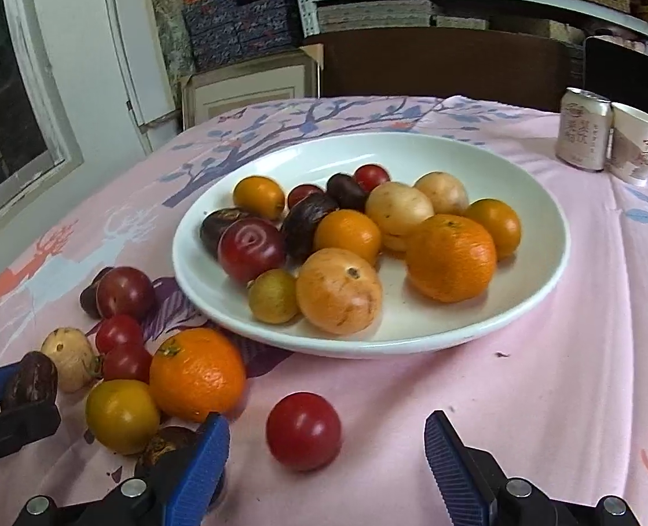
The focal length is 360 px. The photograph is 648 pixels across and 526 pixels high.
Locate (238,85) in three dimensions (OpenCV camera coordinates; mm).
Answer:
(-328, -713, 1261)

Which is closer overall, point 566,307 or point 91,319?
point 566,307

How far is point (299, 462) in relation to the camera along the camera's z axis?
11.7cm

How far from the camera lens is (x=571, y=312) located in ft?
0.547

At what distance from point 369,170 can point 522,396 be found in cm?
18.9

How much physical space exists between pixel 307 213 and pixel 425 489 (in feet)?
0.512

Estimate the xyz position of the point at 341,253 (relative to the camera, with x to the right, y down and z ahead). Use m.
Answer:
(0.008, -0.004, 0.170)

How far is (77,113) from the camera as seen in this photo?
1036 mm

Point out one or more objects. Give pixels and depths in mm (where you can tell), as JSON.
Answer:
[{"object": "white plate", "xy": [529, 256], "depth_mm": 184}, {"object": "pink deer-print cloth", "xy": [645, 395]}, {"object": "brown fruit", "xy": [31, 381], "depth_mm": 121}, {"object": "red tomato", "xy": [304, 431], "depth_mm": 119}]

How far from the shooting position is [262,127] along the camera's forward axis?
531 millimetres

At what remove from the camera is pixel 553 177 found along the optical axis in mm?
304

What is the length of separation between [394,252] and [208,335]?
4.69 inches

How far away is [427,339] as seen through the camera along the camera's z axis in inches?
5.01

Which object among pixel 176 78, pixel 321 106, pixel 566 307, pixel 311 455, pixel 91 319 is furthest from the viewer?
pixel 176 78

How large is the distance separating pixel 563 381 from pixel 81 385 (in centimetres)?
26.3

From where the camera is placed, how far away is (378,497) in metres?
0.112

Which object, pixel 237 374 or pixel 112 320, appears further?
pixel 112 320

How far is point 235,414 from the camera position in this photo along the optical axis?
15.3 cm
